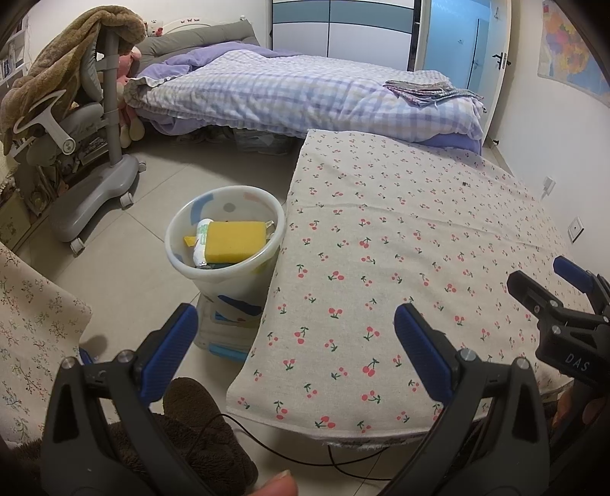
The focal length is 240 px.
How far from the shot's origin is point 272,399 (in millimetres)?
176

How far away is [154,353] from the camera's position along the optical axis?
0.07m

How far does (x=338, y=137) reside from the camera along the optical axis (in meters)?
0.52

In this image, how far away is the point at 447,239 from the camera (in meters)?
0.30

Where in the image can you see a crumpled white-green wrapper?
(201, 239)

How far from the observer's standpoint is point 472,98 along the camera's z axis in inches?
16.48

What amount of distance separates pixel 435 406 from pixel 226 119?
0.97m

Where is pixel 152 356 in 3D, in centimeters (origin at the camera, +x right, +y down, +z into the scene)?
(-5.1, 4.1, 6.4)

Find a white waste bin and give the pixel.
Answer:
(244,282)

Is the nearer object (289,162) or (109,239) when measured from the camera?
(109,239)

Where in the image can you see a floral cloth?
(34, 336)

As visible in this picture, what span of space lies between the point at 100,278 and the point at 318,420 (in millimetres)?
810

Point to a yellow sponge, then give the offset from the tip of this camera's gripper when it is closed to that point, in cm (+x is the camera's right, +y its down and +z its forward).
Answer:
(235, 240), offset (-8.3, -3.4, 18.3)

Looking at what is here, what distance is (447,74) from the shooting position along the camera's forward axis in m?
2.46

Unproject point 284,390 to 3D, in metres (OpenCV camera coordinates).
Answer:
(-0.011, 0.135, 0.181)

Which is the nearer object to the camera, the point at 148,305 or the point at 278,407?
the point at 278,407

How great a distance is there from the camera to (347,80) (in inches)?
22.75

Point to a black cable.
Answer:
(307, 463)

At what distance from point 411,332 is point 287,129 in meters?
0.75

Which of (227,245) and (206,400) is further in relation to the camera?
(206,400)

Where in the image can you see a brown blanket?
(58, 62)

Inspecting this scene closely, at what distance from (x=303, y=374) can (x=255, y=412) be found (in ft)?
0.20

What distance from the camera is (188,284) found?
1.979 feet
